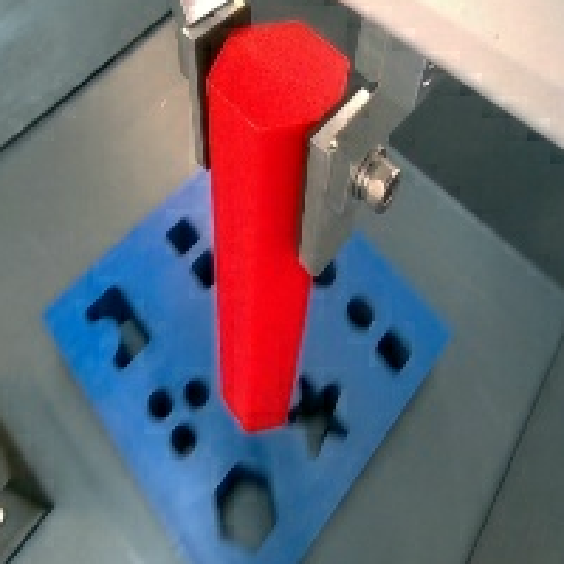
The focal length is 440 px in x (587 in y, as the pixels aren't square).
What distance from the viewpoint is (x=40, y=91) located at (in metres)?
0.460

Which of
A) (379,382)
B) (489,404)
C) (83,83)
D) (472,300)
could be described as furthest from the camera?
(83,83)

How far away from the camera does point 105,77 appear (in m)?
0.494

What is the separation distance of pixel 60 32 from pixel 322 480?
447 mm

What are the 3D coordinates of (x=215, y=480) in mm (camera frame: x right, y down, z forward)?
(-45, 101, 295)

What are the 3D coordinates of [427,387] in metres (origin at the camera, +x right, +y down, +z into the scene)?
(0.123, 0.068, 0.385)

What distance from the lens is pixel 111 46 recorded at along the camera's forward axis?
50.2 cm

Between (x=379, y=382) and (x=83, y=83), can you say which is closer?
(x=379, y=382)

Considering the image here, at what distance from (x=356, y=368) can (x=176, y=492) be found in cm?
14.5

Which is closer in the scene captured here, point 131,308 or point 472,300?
point 131,308

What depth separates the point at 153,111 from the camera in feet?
1.577

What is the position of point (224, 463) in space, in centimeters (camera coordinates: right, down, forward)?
(-4.0, 9.3, 29.9)

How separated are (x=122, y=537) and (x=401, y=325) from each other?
24.4 cm

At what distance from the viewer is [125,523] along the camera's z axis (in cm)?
32.5

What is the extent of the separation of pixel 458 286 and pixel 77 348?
33.8cm

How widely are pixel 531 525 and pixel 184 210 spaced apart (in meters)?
0.318

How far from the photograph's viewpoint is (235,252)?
0.150 m

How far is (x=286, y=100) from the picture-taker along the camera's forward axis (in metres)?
0.119

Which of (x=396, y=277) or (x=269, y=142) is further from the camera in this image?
(x=396, y=277)

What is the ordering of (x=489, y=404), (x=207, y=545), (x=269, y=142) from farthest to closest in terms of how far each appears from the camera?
(x=489, y=404) > (x=207, y=545) > (x=269, y=142)

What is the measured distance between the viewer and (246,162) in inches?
4.82

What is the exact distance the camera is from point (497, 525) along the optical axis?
13.27 inches

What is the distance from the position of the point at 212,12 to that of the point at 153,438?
0.234 metres
